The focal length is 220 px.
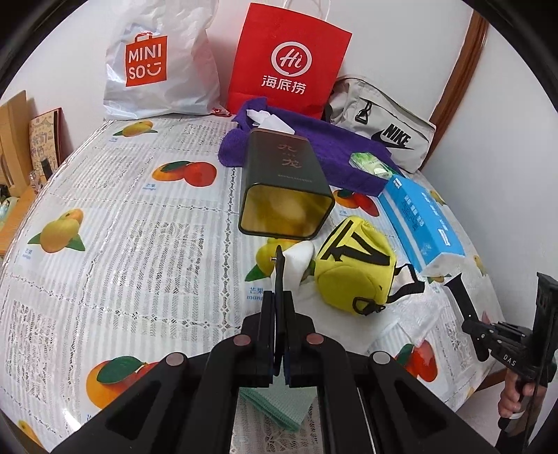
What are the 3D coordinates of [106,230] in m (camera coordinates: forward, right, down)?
(0.164, -0.167, -0.012)

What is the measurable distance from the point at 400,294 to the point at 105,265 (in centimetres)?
26.2

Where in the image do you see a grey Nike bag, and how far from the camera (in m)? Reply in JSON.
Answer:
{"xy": [384, 129], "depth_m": 0.432}

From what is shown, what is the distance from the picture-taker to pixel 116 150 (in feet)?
0.79

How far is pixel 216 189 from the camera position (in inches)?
9.43

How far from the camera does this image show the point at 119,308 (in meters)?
0.13

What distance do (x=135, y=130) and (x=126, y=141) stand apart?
4.4 cm

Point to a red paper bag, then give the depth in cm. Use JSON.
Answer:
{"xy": [289, 59], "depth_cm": 32.6}

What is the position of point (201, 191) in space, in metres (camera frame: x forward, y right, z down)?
(0.231, -0.085, -0.059)

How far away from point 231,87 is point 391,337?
517 mm

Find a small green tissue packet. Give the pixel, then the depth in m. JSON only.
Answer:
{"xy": [373, 164], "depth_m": 0.343}

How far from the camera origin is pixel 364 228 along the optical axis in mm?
213

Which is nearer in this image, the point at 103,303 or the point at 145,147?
the point at 103,303

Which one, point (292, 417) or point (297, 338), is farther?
point (292, 417)

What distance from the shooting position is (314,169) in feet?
0.66

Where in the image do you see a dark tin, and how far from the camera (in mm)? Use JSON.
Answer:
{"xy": [286, 189], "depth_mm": 172}

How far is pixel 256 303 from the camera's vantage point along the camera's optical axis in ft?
0.55

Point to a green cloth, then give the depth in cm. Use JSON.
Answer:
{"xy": [276, 402], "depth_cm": 11.5}

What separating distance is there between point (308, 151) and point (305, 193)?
7.9 cm

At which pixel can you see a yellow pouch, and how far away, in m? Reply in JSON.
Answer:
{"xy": [352, 272], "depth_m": 0.164}

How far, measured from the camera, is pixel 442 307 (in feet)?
0.72

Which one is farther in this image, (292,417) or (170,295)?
(170,295)

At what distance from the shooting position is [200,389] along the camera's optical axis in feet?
0.16
